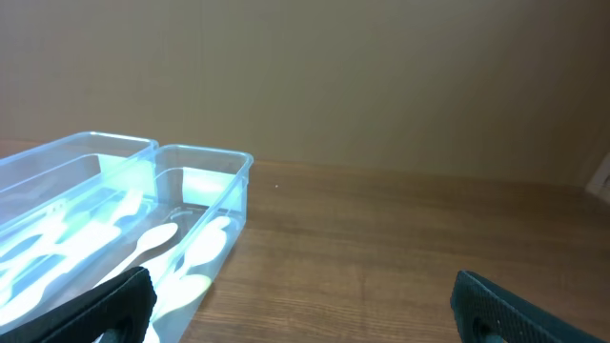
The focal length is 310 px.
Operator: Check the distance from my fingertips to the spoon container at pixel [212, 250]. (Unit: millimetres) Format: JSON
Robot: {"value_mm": 284}
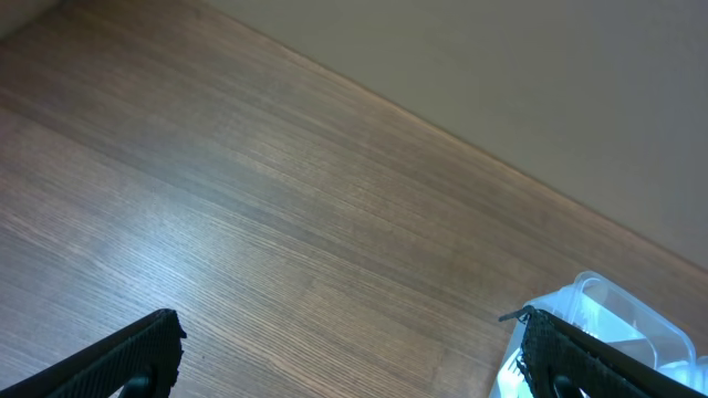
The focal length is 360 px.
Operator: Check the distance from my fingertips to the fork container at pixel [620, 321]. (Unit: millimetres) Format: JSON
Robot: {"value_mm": 416}
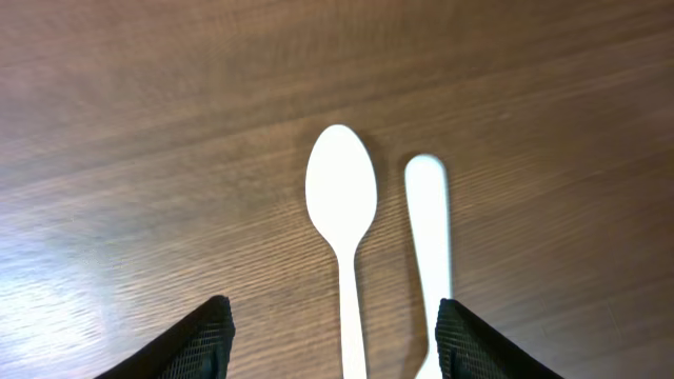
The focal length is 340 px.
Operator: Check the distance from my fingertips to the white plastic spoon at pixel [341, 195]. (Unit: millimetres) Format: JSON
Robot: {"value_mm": 91}
